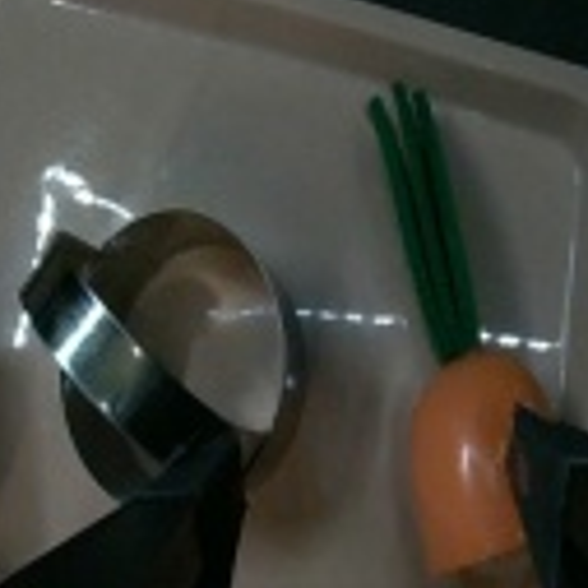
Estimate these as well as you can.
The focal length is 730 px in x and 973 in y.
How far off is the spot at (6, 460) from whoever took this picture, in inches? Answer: Around 8.2 inches
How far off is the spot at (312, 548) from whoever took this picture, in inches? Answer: Around 7.5 inches
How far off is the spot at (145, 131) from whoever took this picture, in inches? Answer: Around 8.4 inches
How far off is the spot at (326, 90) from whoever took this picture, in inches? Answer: Around 8.1 inches
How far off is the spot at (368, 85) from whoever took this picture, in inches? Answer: Around 8.0 inches
